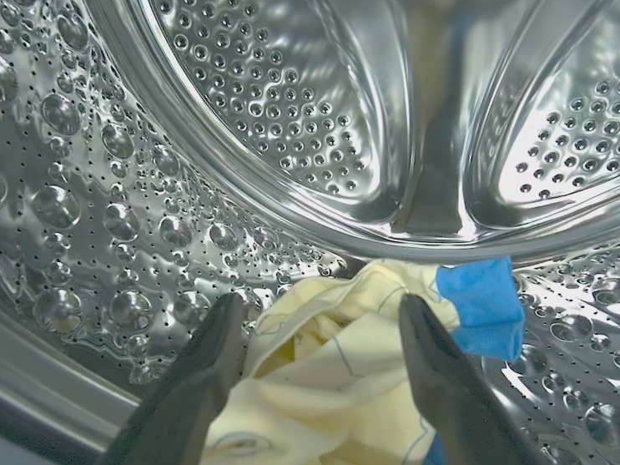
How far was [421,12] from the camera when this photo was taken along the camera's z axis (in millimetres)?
266

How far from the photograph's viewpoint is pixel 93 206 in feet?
0.805

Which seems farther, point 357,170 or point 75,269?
point 357,170

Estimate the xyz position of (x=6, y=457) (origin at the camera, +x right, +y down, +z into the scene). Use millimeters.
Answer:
(-79, 59, 104)

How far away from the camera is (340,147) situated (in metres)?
0.342

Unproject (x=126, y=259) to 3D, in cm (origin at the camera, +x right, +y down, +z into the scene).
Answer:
(-11.0, 1.6, 24.8)

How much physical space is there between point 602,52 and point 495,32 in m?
0.075

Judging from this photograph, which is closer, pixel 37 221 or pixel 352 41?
pixel 37 221

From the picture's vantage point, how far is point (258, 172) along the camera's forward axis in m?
0.357

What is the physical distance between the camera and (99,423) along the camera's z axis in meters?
0.125

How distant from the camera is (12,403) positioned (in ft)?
0.359

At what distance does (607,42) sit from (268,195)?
0.270 m

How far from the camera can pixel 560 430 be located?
0.233 metres

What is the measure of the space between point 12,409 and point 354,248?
0.288 m

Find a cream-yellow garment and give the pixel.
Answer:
(329,389)

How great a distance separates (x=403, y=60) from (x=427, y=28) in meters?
0.025

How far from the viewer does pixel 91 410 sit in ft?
0.410
